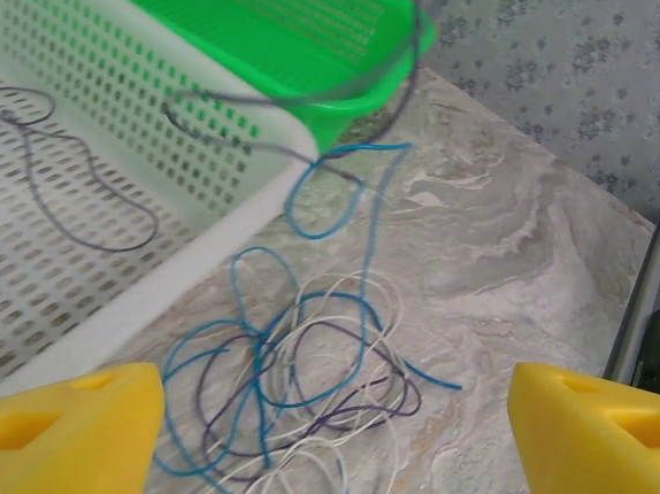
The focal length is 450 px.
**Question:** How far in the gripper's pointing direction does the white basket @ (45, 305) lie beyond the fingertips?
1) 0.14 meters 2) 0.29 meters
**Answer:** 1) 0.14 meters

**Question:** Align with the white basket @ (45, 305): left or right?
1) left 2) right
**Answer:** 1) left

